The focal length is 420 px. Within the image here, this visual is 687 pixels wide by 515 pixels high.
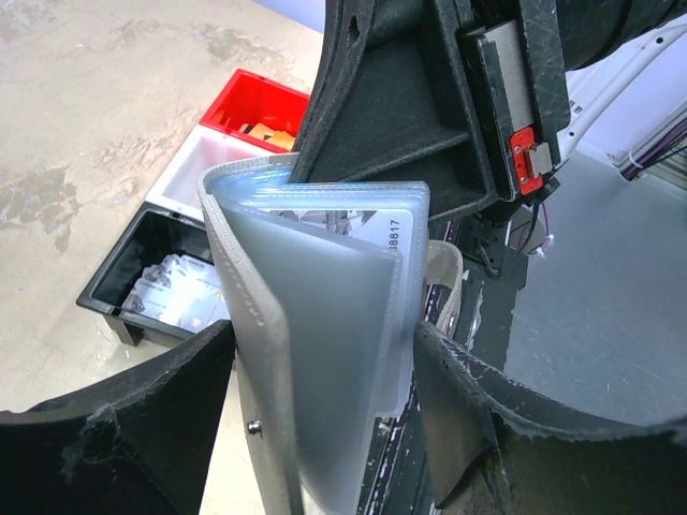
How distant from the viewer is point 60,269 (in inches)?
17.12

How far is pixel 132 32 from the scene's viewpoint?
2.089ft

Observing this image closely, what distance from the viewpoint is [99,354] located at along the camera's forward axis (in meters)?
0.405

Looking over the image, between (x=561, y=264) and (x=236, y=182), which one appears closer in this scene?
(x=236, y=182)

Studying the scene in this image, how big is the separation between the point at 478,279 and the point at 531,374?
0.451ft

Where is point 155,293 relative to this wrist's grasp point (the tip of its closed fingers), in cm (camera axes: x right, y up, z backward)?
(-19.3, -0.9, -28.3)

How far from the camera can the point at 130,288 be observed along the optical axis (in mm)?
430

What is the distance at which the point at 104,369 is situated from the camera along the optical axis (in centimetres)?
40.0

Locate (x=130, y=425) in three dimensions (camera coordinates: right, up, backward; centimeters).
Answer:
(-3.9, -2.9, -7.3)

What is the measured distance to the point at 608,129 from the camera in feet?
2.517

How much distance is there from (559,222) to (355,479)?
2.104 feet

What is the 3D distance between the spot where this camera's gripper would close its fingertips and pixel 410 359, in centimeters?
3.2

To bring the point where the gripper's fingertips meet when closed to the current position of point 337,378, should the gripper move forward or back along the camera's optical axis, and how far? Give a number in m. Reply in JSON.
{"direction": "back", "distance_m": 0.023}

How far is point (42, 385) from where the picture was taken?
379mm

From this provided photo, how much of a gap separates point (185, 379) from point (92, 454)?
0.118 ft

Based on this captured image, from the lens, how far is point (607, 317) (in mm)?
595

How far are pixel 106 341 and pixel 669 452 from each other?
46.6 cm

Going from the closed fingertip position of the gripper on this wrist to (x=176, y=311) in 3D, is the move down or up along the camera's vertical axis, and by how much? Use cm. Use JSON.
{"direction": "down", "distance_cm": 2.7}

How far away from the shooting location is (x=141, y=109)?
56.7cm

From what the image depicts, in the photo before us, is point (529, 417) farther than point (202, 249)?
No

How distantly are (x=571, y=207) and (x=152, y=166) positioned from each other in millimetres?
645

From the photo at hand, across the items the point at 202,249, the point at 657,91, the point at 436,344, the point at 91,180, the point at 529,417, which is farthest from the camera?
the point at 657,91

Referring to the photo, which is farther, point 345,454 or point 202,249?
point 202,249

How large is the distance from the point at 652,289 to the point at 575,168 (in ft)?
0.799

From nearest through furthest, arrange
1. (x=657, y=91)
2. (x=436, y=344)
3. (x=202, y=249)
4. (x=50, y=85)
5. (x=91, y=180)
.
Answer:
(x=436, y=344) → (x=202, y=249) → (x=91, y=180) → (x=50, y=85) → (x=657, y=91)

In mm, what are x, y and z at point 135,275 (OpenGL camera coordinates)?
(-222, -15, -433)

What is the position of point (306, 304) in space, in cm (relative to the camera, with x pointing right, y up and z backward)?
(-1.2, -1.2, -11.8)
